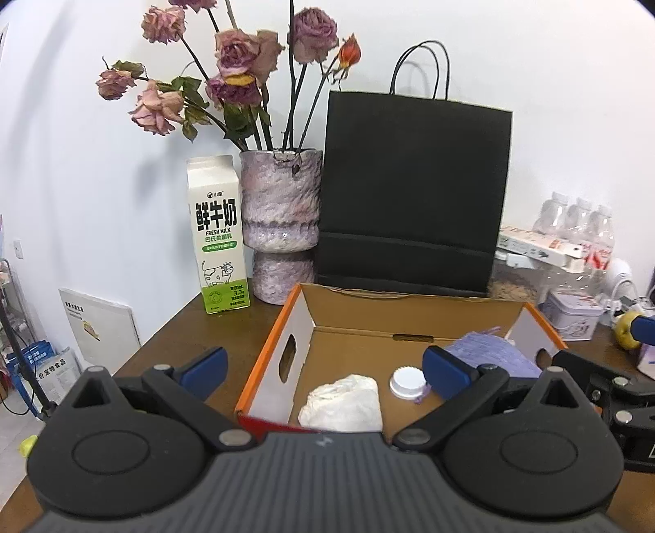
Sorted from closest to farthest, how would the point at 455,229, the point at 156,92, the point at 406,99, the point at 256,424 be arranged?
the point at 256,424
the point at 156,92
the point at 406,99
the point at 455,229

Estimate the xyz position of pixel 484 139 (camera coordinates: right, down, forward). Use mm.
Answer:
(209, -176, 336)

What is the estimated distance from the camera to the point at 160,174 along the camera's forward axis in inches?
22.63

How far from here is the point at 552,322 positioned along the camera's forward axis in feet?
1.337

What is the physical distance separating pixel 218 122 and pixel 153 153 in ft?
0.971

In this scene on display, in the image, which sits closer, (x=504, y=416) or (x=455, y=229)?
(x=504, y=416)

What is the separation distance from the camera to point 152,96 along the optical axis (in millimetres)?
282

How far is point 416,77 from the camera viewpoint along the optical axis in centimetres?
41.9

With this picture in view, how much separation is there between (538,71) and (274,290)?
2.019 feet

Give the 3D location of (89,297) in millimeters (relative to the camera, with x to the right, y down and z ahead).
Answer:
(-765, 76, 774)

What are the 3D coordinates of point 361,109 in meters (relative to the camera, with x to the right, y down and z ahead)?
(0.047, -0.219, 0.365)

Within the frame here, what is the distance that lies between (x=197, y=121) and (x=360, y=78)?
0.274m

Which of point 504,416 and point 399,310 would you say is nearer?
point 504,416

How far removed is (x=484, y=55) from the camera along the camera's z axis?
1.222ft

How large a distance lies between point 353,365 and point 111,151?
0.728 meters

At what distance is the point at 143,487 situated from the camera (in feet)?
0.125

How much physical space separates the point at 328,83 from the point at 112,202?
0.592 m

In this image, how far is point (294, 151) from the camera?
396mm

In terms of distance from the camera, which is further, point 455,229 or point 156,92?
point 455,229

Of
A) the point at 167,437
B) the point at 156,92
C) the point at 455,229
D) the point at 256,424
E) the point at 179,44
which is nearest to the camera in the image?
the point at 167,437

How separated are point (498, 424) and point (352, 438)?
3.5 centimetres

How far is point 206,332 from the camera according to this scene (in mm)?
414

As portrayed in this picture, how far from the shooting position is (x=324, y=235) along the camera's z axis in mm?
436
